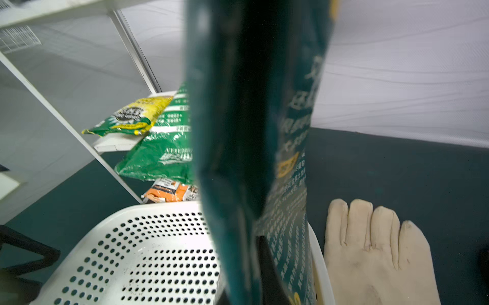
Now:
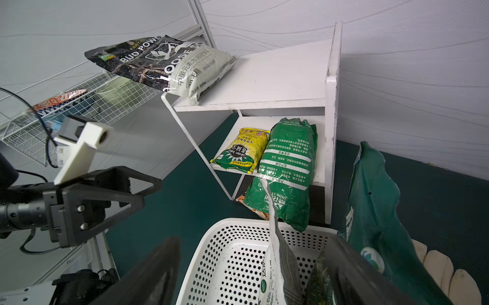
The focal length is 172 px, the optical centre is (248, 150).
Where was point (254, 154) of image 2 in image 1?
[152, 114]
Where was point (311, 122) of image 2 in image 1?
hidden
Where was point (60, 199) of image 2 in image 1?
moved
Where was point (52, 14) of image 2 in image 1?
out of view
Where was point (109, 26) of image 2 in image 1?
out of view
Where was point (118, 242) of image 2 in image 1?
out of view
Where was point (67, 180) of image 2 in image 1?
out of view
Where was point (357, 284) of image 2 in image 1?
on the gripper
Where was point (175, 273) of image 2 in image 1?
on the gripper
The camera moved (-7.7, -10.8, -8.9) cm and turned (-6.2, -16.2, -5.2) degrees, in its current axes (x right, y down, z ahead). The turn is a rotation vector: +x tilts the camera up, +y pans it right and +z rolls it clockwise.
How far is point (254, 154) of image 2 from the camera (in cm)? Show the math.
Match in image 1: (152, 114)
Lens distortion: small
With the camera's turn undone = (152, 114) rotated by (6.2, 16.2, 5.2) degrees = (211, 93)
Disparity in y = 93 - 154 = -61 px
Pixels from centre = 93 - 150 = -57 px
Depth = (focal length * move down - pixels from centre * move ahead) / disparity = (172 * (-10.8) - (-57) * (-8.9)) / (-61) = (-1857.6 - 507.3) / (-61) = -2364.9 / (-61) = 38.8 cm
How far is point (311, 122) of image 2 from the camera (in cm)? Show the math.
Match in image 1: hidden, so can't triangulate
Depth: about 46.4 cm
